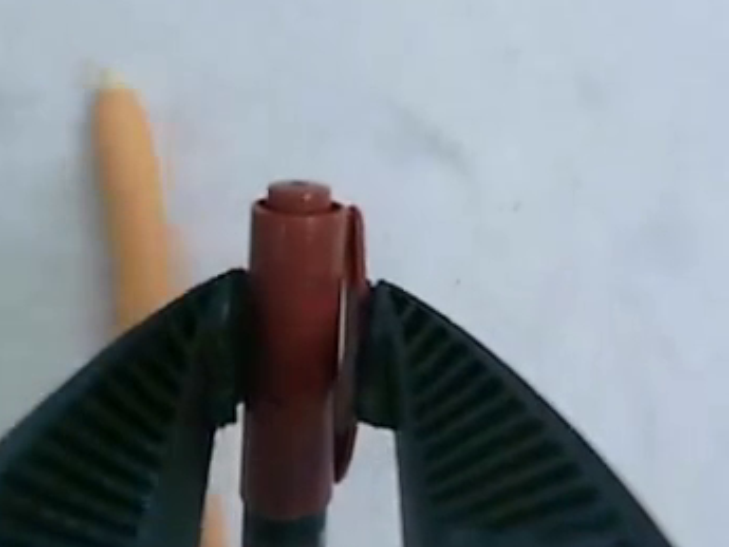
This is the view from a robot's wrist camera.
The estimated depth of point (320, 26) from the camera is 8.4 in.
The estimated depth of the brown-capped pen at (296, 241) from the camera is 5.0 in.
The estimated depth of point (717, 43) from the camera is 8.8 in.
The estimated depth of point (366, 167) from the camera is 8.1 in.
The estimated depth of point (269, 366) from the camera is 5.1 in.
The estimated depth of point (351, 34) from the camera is 8.4 in.
